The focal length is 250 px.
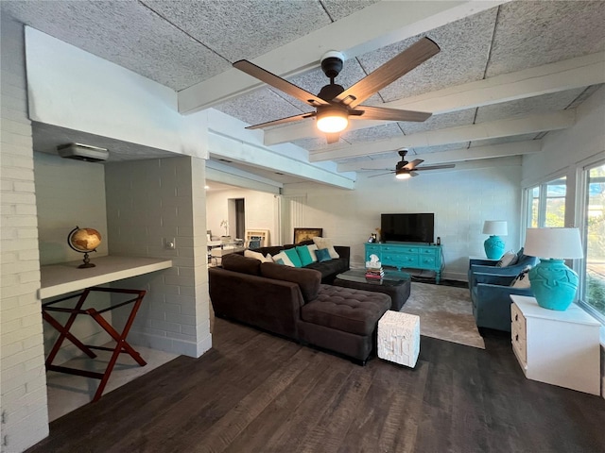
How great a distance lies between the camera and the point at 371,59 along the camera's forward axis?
74.5 inches

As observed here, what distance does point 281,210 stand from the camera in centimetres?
774

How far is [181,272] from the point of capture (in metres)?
2.63

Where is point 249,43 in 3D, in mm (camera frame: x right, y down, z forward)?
(-358, -1226, 1685)

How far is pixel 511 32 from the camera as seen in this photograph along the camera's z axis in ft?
5.34

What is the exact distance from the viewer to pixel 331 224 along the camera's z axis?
717 cm

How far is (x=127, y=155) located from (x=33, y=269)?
1316 millimetres

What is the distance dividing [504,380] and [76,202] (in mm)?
4571

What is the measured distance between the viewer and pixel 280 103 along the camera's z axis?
8.53 ft

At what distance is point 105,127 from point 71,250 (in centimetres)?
160

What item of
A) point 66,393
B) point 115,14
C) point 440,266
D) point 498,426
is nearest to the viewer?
point 115,14

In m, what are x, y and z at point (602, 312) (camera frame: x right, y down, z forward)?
(2.90, 0.83, 2.43)

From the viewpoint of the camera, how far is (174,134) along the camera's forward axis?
93.3 inches

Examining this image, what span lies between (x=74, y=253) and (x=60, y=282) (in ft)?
3.76

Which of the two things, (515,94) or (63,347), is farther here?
(63,347)

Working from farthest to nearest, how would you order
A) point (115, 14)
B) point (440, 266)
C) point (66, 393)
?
point (440, 266) → point (66, 393) → point (115, 14)

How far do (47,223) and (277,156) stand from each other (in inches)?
111

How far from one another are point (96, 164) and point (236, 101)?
1.82 metres

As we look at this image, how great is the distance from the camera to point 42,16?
1.46 meters

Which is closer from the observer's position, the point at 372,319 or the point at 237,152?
the point at 372,319

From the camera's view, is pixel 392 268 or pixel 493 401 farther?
pixel 392 268

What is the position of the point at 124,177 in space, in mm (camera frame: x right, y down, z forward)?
(-2036, -556, 2873)

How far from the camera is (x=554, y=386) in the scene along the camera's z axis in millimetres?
2129
